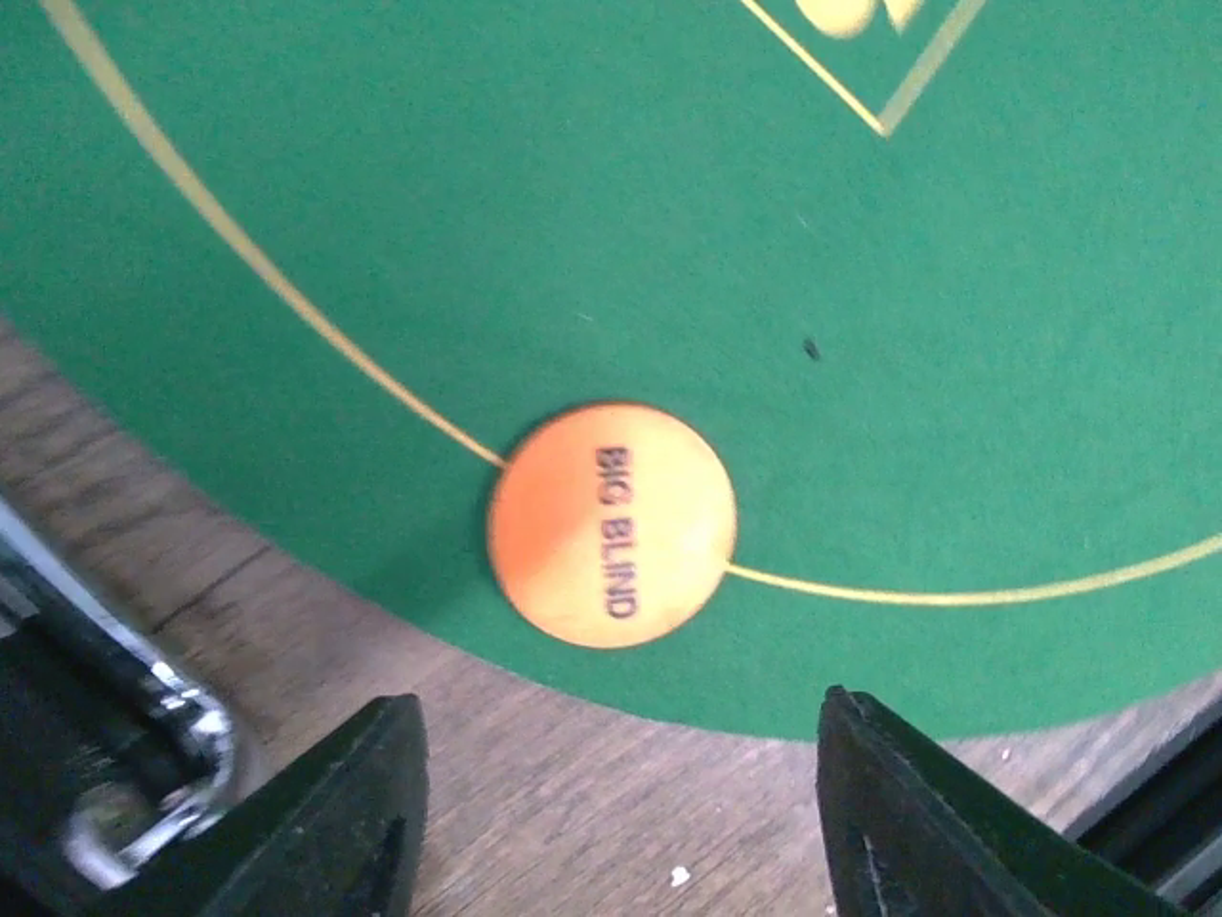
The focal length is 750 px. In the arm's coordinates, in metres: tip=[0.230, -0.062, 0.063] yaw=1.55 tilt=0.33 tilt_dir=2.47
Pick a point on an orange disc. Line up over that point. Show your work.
Orange disc: at (613, 520)
Going straight down, the gripper lands at: (566, 598)
Error right in the picture ≈ 0.010 m
Error up in the picture ≈ 0.015 m
Picture right, in the arm's axes = (cos(yaw), sin(yaw)) = (cos(1.55), sin(1.55)) = (0.021, 1.000)
Picture up, in the arm's axes = (-sin(yaw), cos(yaw)) = (-1.000, 0.021)
Move = error right × picture right + error up × picture up = 0.010 × (0.021, 1.000) + 0.015 × (-1.000, 0.021) = (-0.015, 0.010) m
New position = tip + move = (0.230, -0.062) + (-0.015, 0.010) = (0.215, -0.052) m
Length of the move = √((-0.015)² + 0.010²) = 0.018 m
Lined up before the move (within 0.02 m)? 0.018 < 0.02, so yes
